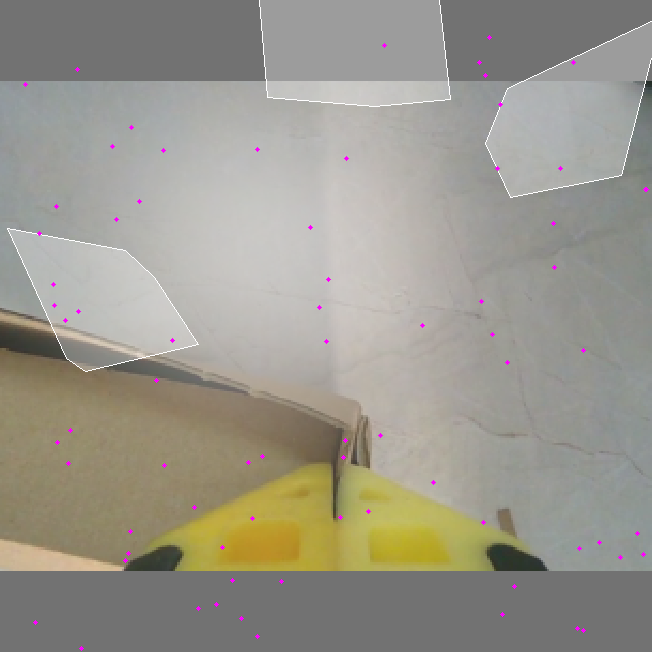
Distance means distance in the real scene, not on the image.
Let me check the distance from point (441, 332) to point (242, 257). 10.5 cm.
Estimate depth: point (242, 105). 25.6 cm.
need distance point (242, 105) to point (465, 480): 21.6 cm.
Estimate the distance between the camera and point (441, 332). 22.7 cm.
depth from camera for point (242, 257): 25.1 cm.
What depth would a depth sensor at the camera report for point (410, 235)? 23.3 cm.
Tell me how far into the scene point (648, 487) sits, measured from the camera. 20.5 cm.
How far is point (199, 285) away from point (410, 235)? 11.0 cm.
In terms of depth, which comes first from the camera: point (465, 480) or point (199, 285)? Point (465, 480).
